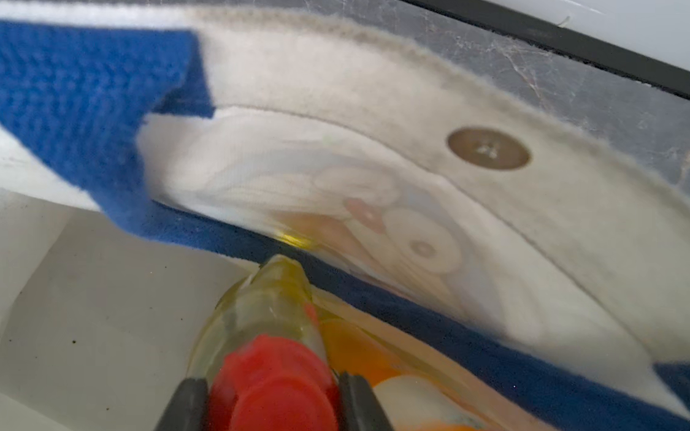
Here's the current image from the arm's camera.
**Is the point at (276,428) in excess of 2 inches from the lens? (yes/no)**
yes

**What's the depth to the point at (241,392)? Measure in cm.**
8.1

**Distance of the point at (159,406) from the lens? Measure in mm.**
260

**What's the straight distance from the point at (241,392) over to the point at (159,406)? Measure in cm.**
22.1

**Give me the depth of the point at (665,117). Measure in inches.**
14.4

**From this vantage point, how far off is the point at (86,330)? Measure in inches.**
9.9

